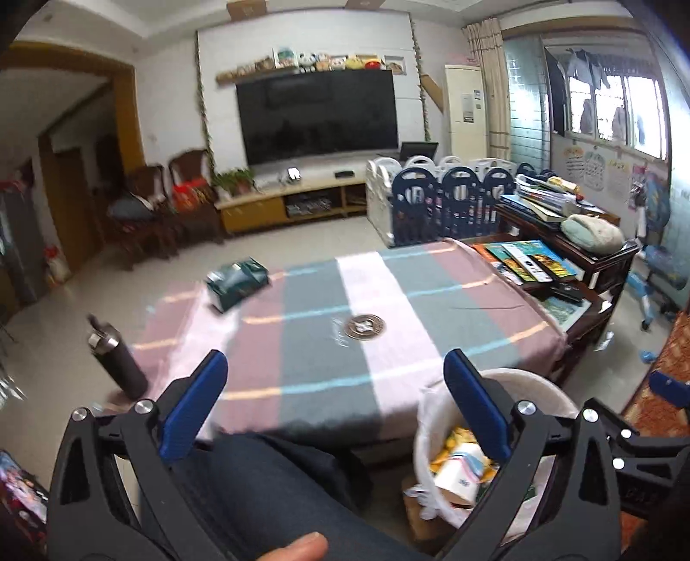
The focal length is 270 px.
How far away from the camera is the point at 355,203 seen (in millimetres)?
2636

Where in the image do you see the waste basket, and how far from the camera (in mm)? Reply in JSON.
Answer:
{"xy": [539, 384], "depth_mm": 324}

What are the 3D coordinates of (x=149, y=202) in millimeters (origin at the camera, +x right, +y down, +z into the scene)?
(-2047, -832, 2343)

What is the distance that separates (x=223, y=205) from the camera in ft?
7.71

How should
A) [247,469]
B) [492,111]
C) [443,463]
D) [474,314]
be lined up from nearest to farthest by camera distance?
[247,469], [443,463], [474,314], [492,111]

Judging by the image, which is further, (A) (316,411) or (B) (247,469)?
(A) (316,411)

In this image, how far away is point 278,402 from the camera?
398mm

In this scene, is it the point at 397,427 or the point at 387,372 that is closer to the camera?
the point at 397,427

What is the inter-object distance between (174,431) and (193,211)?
105.33 inches

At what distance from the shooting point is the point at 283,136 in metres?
2.49

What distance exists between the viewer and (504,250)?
0.70m

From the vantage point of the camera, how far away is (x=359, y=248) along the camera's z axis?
2052mm

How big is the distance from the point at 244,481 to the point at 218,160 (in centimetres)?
300.2

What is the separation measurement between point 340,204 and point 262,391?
2.39 meters

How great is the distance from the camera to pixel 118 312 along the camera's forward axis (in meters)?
1.66

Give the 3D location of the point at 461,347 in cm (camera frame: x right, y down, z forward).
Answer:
(24.3, 13.2, 45.0)

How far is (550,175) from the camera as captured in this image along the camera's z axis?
1870 millimetres

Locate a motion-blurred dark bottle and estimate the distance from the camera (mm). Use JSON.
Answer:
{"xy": [118, 358], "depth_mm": 349}

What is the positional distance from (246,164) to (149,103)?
1563mm
